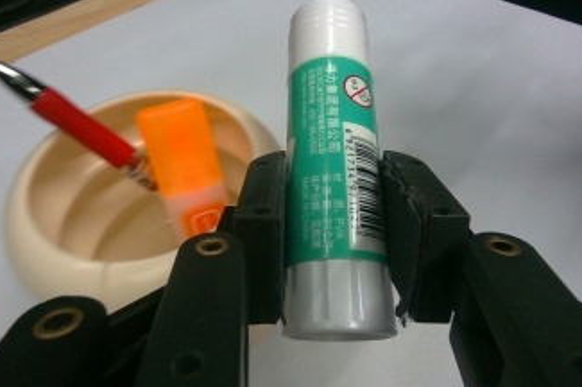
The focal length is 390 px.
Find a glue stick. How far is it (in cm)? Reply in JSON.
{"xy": [337, 301], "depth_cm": 7.2}
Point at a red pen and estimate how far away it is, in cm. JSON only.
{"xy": [52, 108], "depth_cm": 13.9}
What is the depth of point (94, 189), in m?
0.170
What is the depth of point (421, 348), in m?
0.196
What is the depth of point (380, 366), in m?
0.191
